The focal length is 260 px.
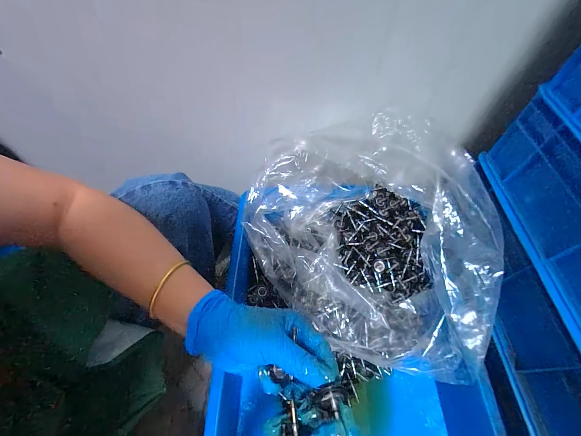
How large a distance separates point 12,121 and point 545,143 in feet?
2.726

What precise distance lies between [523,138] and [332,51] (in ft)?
0.900

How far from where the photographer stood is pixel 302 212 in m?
0.508

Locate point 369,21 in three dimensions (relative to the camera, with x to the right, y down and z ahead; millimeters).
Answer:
(84, -207, 275)

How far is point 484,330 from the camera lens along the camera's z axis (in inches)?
12.74

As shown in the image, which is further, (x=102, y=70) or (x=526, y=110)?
(x=102, y=70)

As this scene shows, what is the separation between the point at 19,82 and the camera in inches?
16.52

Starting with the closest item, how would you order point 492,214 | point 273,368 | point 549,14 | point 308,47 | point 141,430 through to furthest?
point 273,368, point 308,47, point 492,214, point 549,14, point 141,430

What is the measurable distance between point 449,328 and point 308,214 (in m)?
0.285

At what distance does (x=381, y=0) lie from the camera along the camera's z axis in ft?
0.835

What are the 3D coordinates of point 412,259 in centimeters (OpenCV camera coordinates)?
(19.8, 6.7, 42.2)

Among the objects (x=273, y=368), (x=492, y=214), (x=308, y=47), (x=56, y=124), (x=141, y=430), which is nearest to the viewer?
(x=273, y=368)

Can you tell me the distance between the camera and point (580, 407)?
0.951ft

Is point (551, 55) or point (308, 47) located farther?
point (551, 55)

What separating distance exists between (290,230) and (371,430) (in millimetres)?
346

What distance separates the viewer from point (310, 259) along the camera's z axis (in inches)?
17.46

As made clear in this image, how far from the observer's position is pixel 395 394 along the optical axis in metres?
0.440

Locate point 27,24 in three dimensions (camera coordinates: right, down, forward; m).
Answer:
(-0.350, -0.257, 0.346)

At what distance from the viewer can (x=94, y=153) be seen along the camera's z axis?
542 mm

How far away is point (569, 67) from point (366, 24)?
0.736 feet

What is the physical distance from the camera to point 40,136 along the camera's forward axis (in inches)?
19.62

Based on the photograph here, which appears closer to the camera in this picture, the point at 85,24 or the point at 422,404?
the point at 85,24

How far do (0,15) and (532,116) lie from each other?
69.5 centimetres
